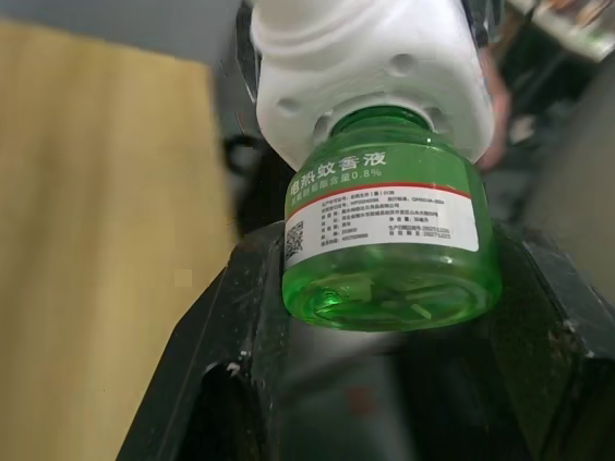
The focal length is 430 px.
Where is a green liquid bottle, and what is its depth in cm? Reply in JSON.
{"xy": [389, 249], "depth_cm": 6.8}
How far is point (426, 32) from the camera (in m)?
0.081
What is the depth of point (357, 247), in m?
0.069
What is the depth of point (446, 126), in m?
0.099
